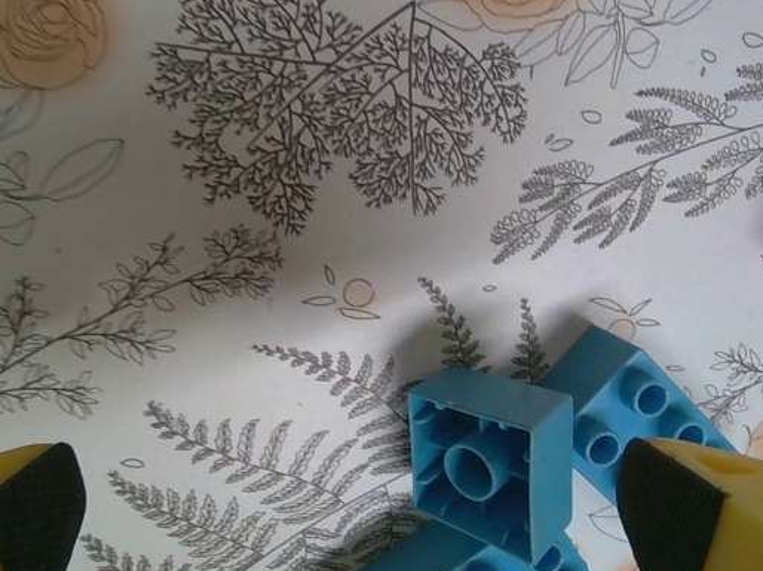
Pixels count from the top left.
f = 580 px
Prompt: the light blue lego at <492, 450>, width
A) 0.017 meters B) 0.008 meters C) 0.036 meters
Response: C

